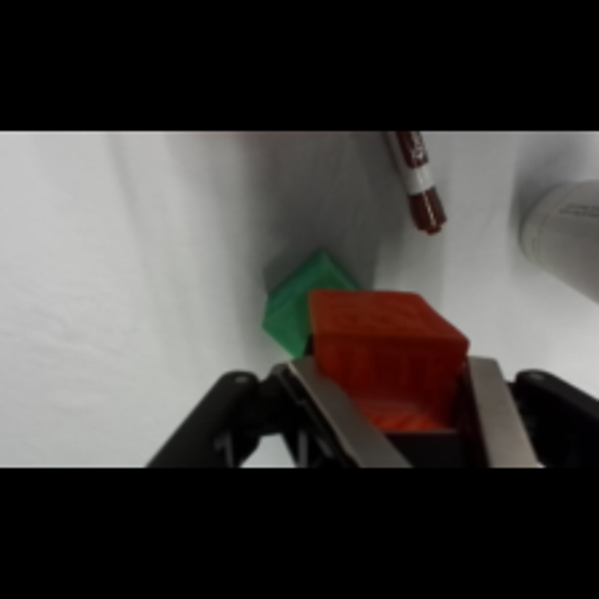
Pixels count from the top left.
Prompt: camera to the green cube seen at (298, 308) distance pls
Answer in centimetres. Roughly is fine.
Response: I'd say 19cm.

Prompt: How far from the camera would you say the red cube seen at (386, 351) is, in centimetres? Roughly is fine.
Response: 11cm.

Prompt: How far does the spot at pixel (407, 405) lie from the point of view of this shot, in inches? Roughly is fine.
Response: 5in from the camera.

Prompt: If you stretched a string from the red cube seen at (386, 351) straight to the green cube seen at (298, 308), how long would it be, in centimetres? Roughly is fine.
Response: Around 9cm, point to point.

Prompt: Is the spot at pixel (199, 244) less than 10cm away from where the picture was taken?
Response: Nope

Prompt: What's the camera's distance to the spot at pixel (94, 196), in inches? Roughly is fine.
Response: Roughly 8in.

